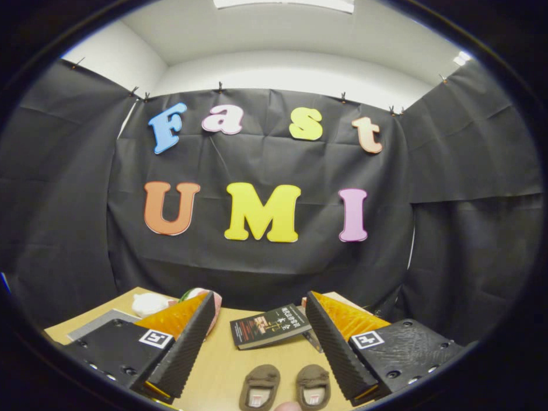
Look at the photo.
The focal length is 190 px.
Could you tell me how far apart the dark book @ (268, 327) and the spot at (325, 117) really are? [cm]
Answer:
119.7 centimeters
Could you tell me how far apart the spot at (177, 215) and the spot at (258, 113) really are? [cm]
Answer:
77.4 centimeters
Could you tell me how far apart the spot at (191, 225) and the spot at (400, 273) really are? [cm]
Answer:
120.3 centimeters
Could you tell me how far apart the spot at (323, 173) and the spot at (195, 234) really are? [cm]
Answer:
72.3 centimeters
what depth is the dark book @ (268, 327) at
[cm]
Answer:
50.0 centimeters
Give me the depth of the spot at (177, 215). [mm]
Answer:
867 millimeters
